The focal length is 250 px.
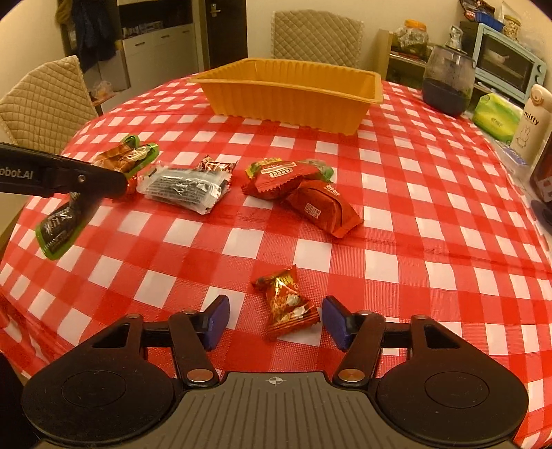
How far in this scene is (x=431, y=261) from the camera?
0.624 ft

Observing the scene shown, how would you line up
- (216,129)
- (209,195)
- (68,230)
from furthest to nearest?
(216,129), (209,195), (68,230)

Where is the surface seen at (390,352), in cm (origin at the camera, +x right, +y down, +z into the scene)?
(7.4, 7.3, 14.3)

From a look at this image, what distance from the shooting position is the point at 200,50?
246.0cm

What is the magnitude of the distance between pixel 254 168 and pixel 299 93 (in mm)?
123

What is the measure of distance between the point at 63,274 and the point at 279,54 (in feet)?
4.139

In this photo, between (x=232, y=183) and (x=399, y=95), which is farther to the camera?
(x=399, y=95)

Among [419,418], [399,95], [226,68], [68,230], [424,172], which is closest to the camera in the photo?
[419,418]

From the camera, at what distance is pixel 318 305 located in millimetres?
169

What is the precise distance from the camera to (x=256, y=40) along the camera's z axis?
1171 mm

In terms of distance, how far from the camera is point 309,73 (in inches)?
16.33

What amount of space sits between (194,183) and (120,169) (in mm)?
76

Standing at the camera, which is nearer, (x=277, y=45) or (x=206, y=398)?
(x=206, y=398)

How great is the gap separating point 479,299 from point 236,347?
199mm

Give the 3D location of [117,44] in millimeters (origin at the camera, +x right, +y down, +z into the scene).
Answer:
(-1370, -1672, 1422)

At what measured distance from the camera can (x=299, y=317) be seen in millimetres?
150

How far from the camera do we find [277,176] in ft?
0.645

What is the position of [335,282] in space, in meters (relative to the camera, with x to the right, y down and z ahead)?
(0.043, 0.032, 0.180)

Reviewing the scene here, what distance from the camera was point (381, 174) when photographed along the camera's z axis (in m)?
0.270

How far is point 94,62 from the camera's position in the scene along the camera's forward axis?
141.0cm

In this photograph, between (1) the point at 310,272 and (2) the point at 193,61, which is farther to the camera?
(2) the point at 193,61

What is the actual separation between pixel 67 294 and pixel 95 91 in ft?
8.006

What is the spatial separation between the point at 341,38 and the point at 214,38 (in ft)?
8.000
